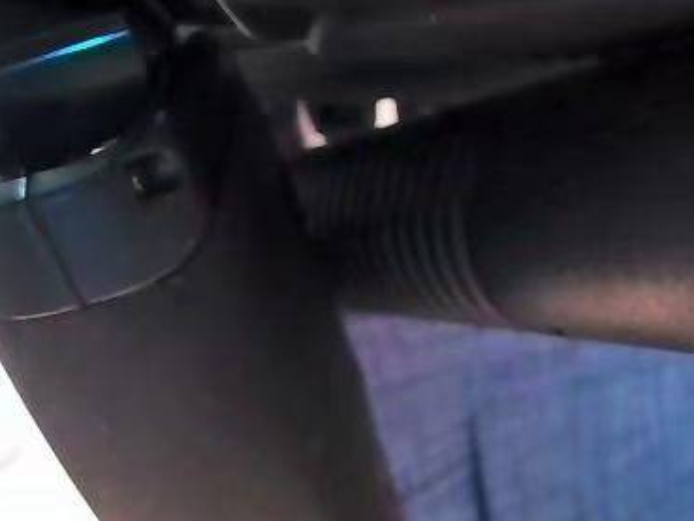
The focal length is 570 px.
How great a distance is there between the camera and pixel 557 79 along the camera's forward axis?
0.211ft

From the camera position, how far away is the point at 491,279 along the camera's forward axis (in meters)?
0.065

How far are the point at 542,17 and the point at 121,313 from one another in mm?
50

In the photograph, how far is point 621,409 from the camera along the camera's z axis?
0.320 meters

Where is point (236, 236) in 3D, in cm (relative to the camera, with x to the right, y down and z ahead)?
(-1.2, -0.2, 5.9)

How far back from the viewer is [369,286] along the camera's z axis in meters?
0.075

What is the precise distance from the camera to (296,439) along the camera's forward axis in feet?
0.217

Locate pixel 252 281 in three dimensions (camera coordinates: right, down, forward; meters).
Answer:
(-0.010, 0.002, 0.060)

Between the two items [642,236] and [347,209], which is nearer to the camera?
[642,236]

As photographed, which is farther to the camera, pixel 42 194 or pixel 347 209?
pixel 347 209

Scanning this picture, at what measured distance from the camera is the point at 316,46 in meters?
0.064

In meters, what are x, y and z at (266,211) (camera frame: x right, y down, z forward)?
(-0.009, -0.005, 0.064)

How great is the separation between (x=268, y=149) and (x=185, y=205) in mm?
16

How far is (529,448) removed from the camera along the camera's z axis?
0.914ft

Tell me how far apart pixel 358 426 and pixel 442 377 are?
191 mm

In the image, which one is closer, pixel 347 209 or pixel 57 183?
pixel 57 183

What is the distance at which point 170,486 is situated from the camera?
0.066 m

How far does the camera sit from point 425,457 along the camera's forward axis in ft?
0.806

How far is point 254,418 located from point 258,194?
25 millimetres

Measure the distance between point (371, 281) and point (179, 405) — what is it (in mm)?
28
